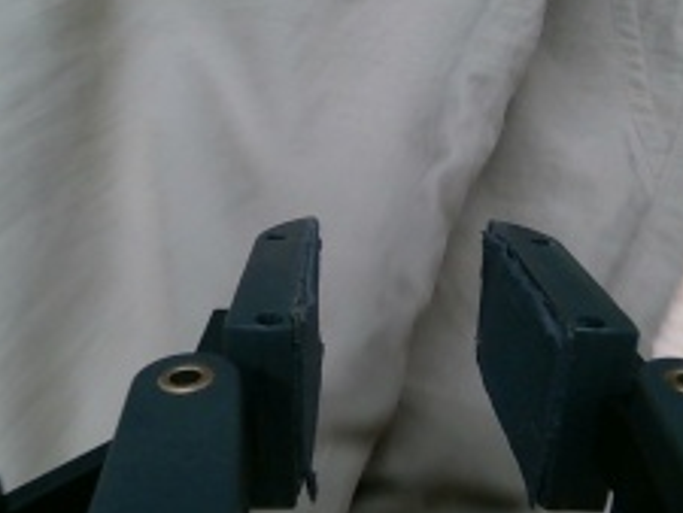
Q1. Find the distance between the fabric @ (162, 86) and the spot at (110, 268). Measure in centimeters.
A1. 6.0 centimeters.

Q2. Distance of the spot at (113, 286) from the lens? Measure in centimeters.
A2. 16.4 centimeters.

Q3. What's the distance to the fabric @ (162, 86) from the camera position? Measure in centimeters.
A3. 19.4 centimeters.

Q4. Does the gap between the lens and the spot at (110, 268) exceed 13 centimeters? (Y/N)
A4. Y.

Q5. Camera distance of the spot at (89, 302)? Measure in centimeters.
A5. 16.3 centimeters.

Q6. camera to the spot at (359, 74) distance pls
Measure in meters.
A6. 0.187 meters.

